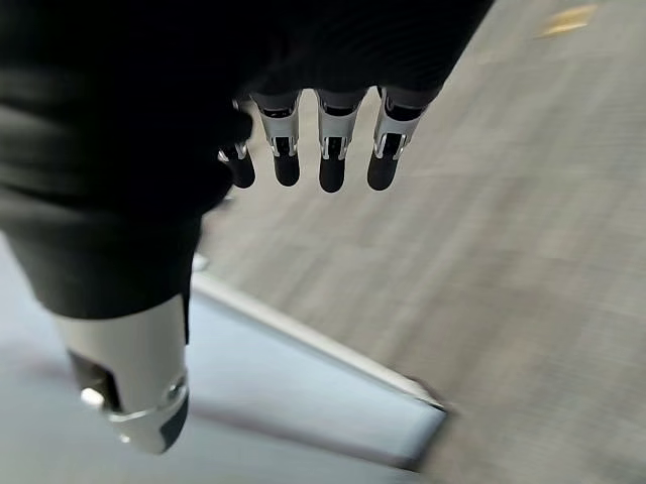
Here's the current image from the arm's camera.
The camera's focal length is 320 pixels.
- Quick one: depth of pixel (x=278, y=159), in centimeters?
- 16.7 centimeters
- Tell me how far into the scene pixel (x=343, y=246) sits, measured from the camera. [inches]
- 49.8 inches
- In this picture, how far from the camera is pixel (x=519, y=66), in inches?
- 40.4 inches
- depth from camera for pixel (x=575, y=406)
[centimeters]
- 54.2 centimeters
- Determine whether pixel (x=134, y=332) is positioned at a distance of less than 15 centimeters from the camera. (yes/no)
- yes
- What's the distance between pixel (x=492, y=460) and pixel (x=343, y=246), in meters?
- 0.819 meters
